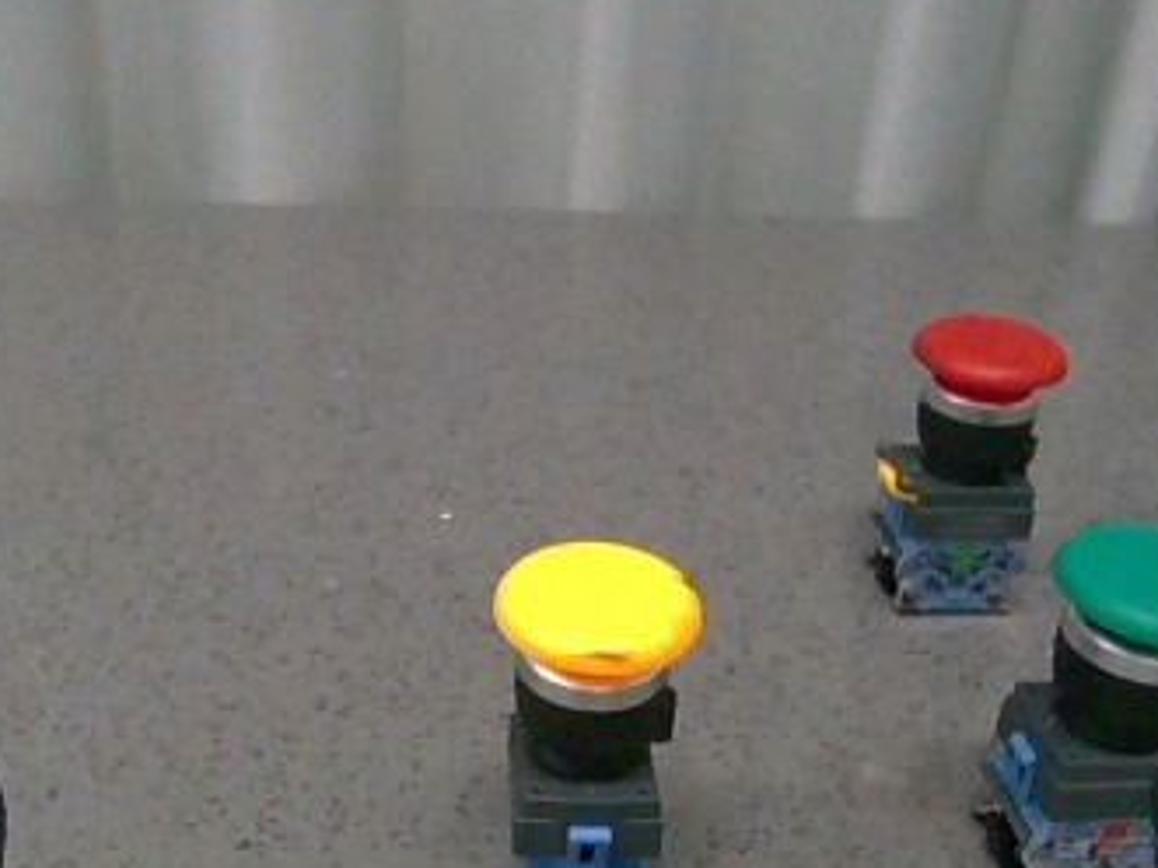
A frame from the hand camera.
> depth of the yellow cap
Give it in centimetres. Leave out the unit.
25.5
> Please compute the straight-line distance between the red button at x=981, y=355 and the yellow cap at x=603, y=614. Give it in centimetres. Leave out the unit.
15.8
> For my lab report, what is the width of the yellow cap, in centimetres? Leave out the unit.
3.8
